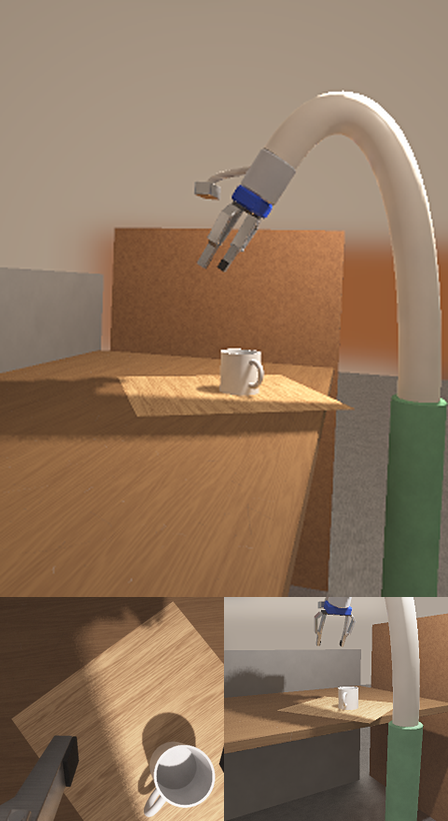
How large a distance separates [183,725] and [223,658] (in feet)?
0.425

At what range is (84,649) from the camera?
373mm

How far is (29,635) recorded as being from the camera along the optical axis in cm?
38.4

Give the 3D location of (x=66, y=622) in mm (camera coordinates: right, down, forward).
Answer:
(-75, -144, 380)

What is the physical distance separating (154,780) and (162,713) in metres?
0.117

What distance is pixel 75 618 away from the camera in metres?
0.379

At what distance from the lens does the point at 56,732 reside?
0.364 meters

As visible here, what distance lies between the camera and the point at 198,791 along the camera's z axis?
0.284 metres

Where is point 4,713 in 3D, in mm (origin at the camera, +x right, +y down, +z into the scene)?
(-170, 6, 376)

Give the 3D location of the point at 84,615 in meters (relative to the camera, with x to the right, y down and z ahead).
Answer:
(-0.044, -0.155, 0.378)

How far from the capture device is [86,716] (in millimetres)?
362

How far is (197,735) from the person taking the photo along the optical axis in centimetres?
34.2

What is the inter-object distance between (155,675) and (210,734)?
12.8 centimetres

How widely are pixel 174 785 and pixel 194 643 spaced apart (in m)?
0.229

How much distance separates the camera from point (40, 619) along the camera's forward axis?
1.261 feet

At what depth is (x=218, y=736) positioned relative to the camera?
338 mm
